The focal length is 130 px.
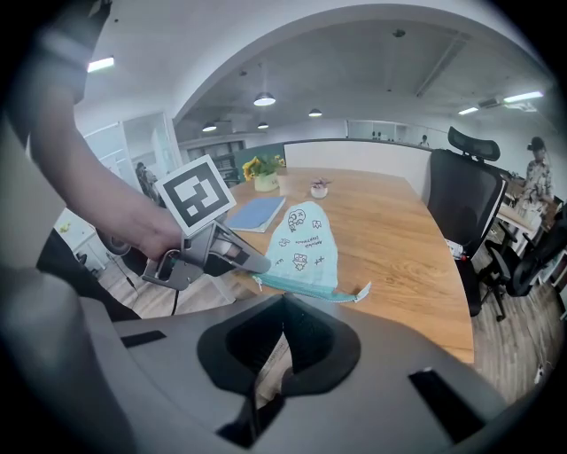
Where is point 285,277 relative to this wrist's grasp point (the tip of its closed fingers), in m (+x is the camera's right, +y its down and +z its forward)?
(0.010, 0.028, 0.102)

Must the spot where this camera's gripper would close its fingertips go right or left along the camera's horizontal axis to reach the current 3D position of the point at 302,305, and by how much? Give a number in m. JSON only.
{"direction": "right", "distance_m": 0.020}

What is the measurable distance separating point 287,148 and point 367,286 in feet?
3.86

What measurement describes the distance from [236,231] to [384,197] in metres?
0.55

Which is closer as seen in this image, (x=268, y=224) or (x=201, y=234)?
(x=201, y=234)

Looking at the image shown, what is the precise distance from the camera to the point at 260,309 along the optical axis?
0.08 metres

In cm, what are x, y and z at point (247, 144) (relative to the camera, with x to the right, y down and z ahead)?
(-156.5, -358.2, 512.6)

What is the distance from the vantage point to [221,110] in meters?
3.40

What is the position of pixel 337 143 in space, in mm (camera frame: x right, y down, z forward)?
(384, -597, 823)

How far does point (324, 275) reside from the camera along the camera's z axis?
0.623 ft

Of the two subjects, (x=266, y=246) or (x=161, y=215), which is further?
(x=266, y=246)

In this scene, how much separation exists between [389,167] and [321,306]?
103.0cm

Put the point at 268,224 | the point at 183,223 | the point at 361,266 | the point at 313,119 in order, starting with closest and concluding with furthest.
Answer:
the point at 183,223
the point at 361,266
the point at 268,224
the point at 313,119

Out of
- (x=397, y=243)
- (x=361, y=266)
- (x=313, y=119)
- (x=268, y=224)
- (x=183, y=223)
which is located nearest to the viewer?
(x=183, y=223)

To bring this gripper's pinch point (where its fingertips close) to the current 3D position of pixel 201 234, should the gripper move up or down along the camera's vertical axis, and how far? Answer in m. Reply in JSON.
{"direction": "up", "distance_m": 0.045}

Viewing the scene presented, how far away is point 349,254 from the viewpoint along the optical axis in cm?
25.0

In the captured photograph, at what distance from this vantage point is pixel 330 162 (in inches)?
36.57

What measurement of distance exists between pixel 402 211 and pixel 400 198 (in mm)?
133

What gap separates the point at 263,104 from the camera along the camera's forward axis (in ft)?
8.17

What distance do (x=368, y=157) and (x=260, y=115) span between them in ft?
17.93

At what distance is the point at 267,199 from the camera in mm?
513

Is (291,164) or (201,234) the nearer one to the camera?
(201,234)

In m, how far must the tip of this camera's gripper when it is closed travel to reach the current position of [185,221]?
0.11

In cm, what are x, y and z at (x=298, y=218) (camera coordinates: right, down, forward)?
(2.8, -1.7, 26.0)

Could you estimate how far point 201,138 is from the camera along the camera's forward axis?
155.33 inches

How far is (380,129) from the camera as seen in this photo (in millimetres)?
4088

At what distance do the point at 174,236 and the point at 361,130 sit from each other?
21.743ft
